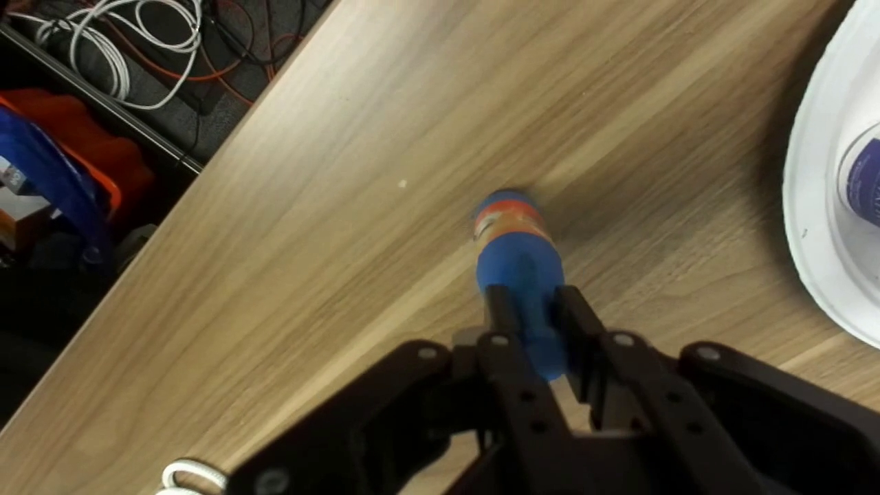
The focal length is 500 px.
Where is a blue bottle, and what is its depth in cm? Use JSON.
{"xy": [520, 266], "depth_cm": 17.8}
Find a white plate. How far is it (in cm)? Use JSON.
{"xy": [804, 207], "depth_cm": 20.7}
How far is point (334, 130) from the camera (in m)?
0.238
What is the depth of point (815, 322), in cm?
25.4
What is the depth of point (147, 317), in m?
0.301
